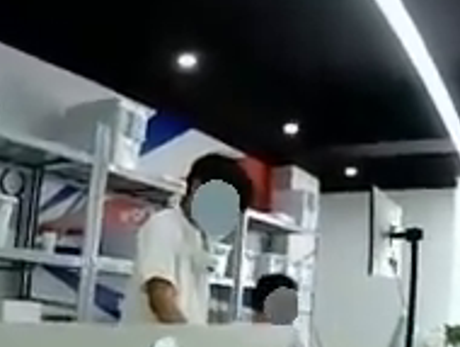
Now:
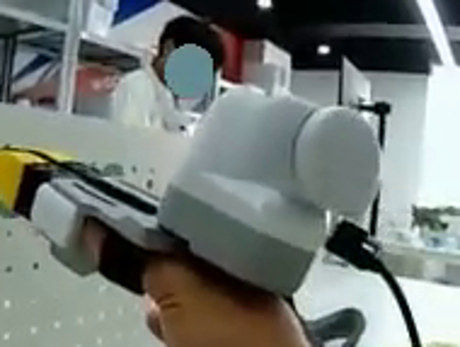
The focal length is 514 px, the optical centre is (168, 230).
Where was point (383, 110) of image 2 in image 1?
[415, 236]
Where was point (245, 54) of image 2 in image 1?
[273, 182]
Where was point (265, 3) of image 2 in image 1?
[291, 129]
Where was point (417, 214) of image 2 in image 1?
[450, 333]
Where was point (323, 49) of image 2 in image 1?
[350, 171]
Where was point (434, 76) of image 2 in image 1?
out of view
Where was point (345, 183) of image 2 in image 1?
moved
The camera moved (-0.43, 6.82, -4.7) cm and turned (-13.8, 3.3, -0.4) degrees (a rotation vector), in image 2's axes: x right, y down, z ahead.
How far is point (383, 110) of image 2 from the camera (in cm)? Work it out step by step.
Match in image 1: (415, 236)
Lens distortion: too large to triangulate
Estimated depth ≈ 214.2 cm
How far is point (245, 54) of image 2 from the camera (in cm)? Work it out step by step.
Match in image 1: (273, 182)
Lens distortion: too large to triangulate
Estimated depth ≈ 495.1 cm
